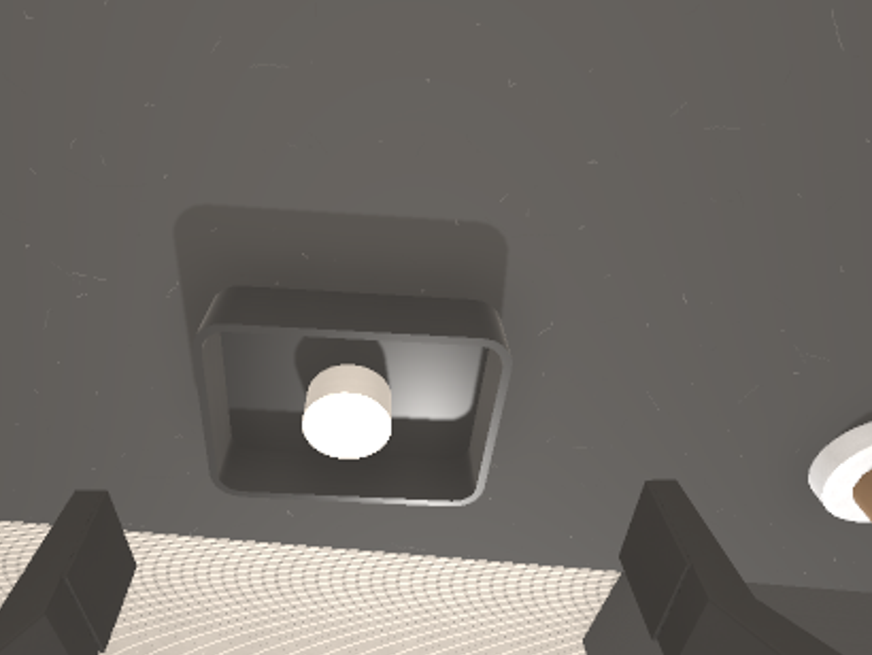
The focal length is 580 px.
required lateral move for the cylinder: Left.
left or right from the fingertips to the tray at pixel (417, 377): Right.
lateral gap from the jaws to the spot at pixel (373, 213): Left: 1mm.
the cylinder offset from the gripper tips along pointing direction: 198mm.
